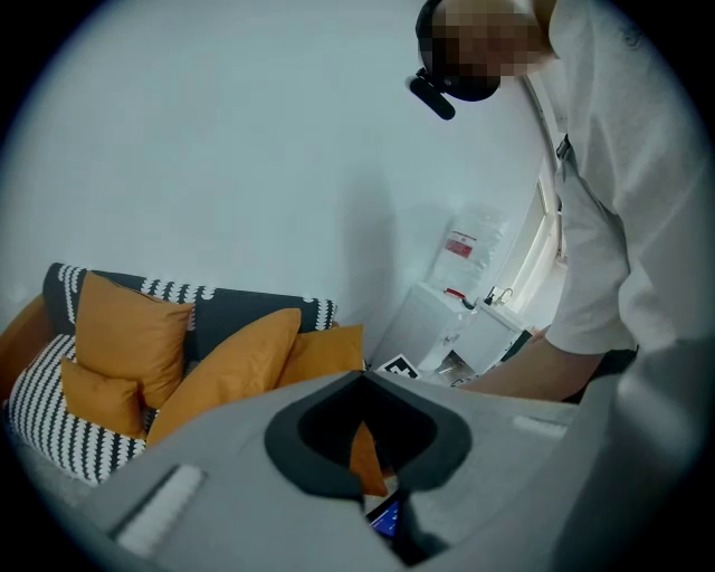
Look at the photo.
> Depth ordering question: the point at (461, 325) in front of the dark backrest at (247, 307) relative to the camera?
No
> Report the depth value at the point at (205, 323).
499 millimeters
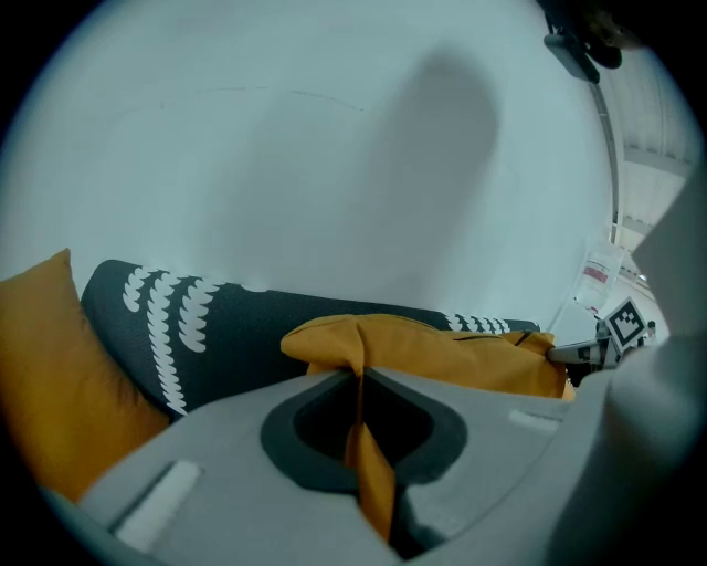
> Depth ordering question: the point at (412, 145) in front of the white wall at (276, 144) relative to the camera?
No
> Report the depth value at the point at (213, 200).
184 millimeters
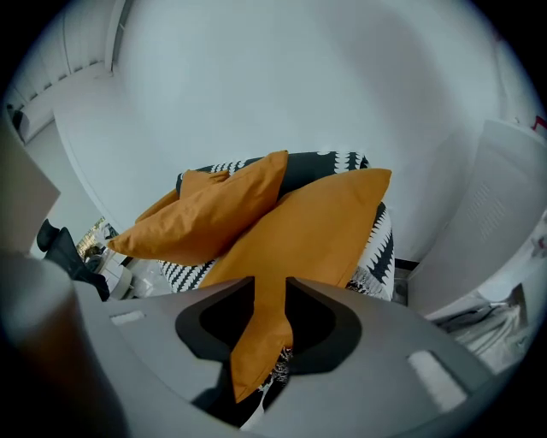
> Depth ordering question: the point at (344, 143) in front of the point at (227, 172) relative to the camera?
Yes
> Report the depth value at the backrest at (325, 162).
401 millimeters
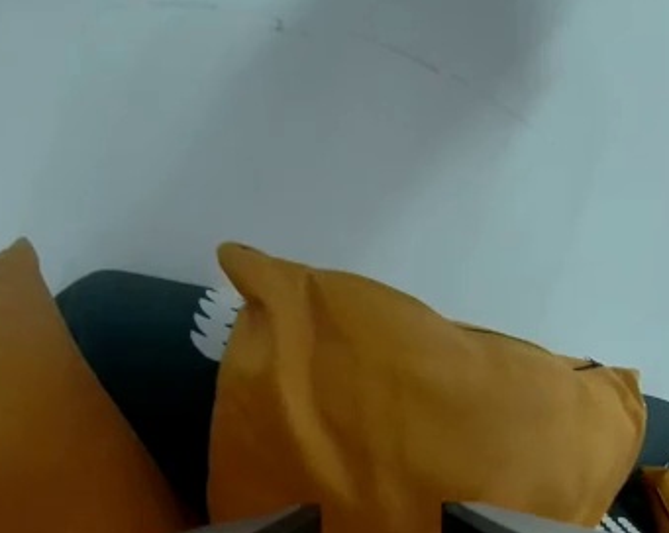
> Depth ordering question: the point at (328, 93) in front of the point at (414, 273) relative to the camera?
Yes
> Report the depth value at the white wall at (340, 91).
283 millimeters
